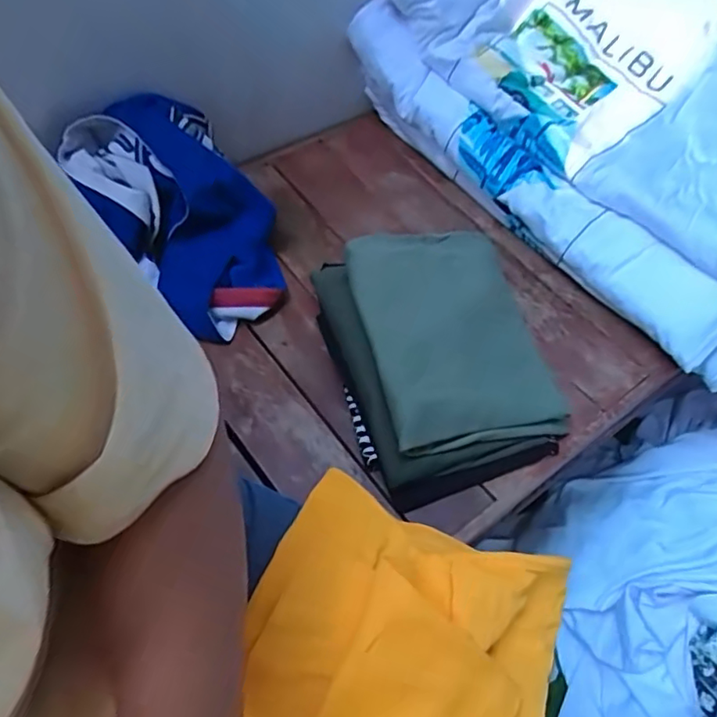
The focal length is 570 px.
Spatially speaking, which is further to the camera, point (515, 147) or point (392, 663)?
point (515, 147)

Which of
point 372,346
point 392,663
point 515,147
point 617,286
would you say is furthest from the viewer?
point 515,147

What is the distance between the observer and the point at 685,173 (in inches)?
25.08

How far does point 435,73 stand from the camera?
745 millimetres

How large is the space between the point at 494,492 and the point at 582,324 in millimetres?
251

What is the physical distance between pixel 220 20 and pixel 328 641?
972 millimetres

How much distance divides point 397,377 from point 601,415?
0.225 metres

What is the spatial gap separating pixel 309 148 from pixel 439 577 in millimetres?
634

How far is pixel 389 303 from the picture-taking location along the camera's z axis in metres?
0.584

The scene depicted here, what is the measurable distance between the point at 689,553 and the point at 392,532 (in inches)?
21.29

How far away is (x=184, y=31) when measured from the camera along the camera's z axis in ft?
3.327

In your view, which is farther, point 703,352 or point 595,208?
point 595,208

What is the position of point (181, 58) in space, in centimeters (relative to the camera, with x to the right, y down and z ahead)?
(-29.7, -50.7, 104.0)

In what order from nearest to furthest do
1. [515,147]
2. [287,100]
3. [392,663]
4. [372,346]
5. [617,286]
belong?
[392,663], [372,346], [617,286], [515,147], [287,100]

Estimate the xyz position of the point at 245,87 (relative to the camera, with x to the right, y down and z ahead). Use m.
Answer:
(-0.184, -0.444, 1.001)

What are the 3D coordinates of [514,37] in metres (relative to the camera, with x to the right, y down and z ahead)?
(0.199, -0.404, 0.742)

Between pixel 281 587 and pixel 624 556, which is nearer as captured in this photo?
pixel 281 587

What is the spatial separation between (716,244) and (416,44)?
17.11 inches

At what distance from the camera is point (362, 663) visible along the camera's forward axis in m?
0.325

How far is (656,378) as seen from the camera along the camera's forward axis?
62.1 centimetres

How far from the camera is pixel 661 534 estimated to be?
74.0cm

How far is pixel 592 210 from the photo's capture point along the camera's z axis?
0.653m

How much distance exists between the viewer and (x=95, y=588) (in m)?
0.231
